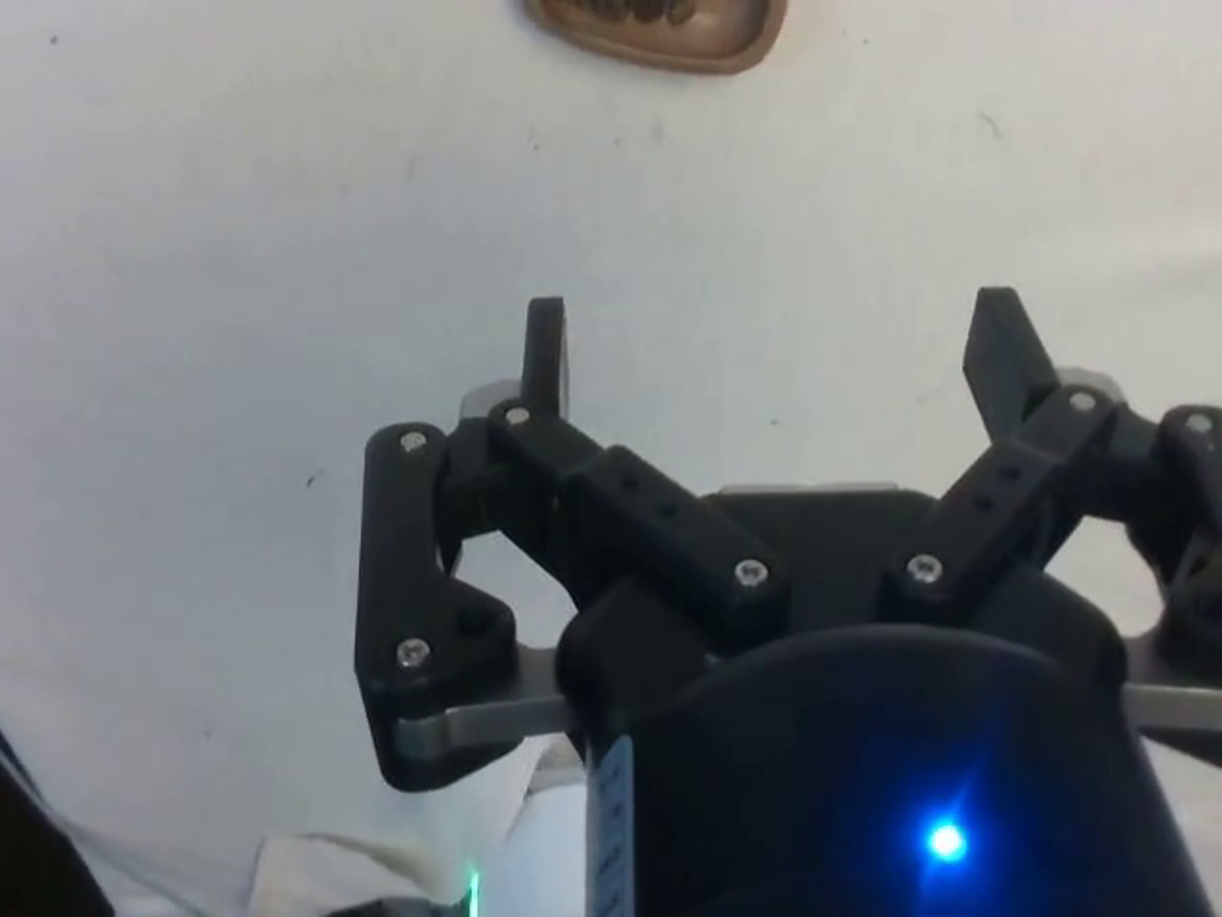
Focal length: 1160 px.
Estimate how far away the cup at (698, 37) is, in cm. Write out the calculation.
Physical size: about 8.0 cm
Endpoints: (560, 37), (776, 37)
Size in pixels = 776 - 560 = 216 px
Distance from the camera = focal length * physical size / size in pixels = 1160 * 8.0 / 216 = 43.0 cm
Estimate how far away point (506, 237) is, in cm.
49.7
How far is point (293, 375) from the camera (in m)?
0.541
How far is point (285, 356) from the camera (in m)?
0.534
